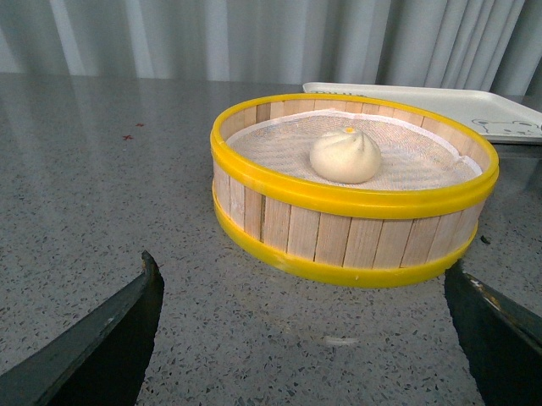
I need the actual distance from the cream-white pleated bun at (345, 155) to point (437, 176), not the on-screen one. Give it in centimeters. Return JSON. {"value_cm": 9.1}
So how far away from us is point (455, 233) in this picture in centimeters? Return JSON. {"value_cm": 20.7}
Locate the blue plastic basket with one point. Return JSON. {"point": null}
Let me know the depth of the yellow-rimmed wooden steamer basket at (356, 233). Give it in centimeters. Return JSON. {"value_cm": 19.0}
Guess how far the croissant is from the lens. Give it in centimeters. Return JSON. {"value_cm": null}
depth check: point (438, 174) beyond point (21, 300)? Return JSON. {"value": true}
